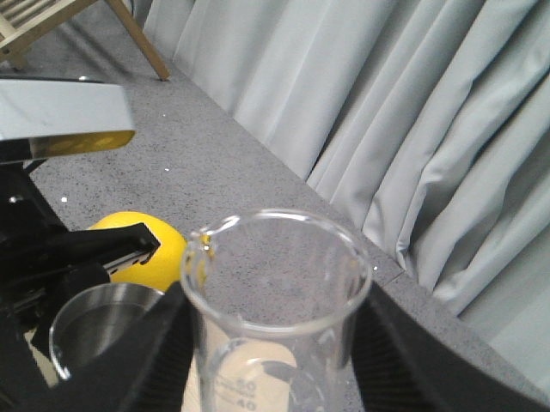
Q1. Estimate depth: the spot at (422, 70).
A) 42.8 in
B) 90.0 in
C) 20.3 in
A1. C) 20.3 in

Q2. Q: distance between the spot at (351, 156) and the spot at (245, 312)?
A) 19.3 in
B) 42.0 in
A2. A) 19.3 in

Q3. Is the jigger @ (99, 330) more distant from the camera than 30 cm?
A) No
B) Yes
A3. A) No

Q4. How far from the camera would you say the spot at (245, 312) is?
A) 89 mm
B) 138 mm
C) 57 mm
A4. B) 138 mm

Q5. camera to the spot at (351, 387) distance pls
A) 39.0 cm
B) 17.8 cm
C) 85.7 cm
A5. A) 39.0 cm

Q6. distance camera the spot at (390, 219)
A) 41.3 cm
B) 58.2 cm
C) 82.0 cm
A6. B) 58.2 cm

